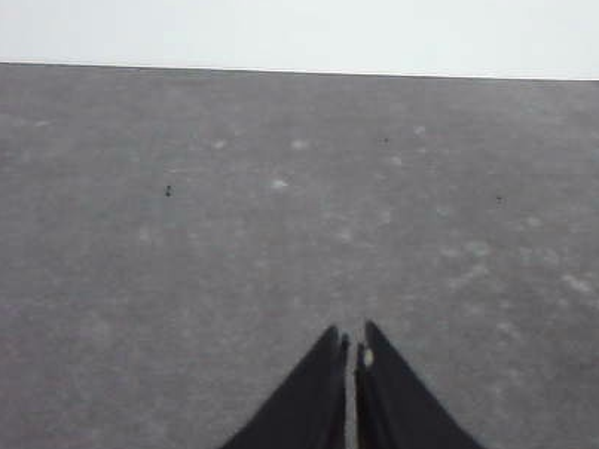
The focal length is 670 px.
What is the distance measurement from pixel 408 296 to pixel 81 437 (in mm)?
179

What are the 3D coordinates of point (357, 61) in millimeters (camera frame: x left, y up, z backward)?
(-63, 178, -726)

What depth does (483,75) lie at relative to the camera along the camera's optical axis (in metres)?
0.74

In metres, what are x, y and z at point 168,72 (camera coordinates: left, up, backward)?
(0.136, 0.159, -0.709)

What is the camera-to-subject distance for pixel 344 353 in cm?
11.9

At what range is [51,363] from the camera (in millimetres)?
326

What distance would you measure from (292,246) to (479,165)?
196 millimetres

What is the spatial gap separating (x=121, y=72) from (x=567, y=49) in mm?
482

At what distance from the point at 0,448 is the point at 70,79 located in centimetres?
46.9

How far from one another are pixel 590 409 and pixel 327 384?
246 mm

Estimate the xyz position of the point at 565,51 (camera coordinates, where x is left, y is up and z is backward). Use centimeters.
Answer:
(-29.6, 19.3, -72.6)

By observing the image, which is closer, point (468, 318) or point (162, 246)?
point (468, 318)

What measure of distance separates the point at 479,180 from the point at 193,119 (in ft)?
0.84

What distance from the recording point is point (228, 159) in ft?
1.74

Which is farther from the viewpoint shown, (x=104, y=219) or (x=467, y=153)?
(x=467, y=153)

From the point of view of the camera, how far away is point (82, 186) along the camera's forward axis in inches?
18.87

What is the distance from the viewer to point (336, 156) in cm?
53.9

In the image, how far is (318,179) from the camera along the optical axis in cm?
50.4

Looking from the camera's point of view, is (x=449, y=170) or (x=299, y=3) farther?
(x=299, y=3)

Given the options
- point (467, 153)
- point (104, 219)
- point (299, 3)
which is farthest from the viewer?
point (299, 3)

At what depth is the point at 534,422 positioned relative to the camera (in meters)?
0.30

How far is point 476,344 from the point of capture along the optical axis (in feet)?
1.13

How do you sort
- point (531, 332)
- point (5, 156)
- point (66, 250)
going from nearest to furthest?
point (531, 332) → point (66, 250) → point (5, 156)
